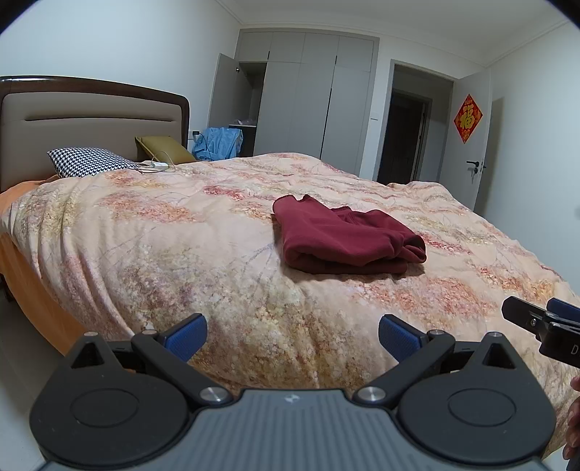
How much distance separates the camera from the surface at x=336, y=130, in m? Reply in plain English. The surface at x=336, y=130 has a depth from the camera of 2.895 m.
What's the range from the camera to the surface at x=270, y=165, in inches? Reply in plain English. The range from the camera to the surface at x=270, y=165 is 64.2 in.
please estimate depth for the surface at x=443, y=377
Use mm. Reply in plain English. The surface at x=443, y=377 has a depth from the camera of 60 mm.
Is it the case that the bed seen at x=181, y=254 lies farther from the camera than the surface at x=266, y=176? No
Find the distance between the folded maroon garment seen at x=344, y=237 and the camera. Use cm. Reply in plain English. From the viewpoint of this photo, the folded maroon garment seen at x=344, y=237 is 40.3 cm away.
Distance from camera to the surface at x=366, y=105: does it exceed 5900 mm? No
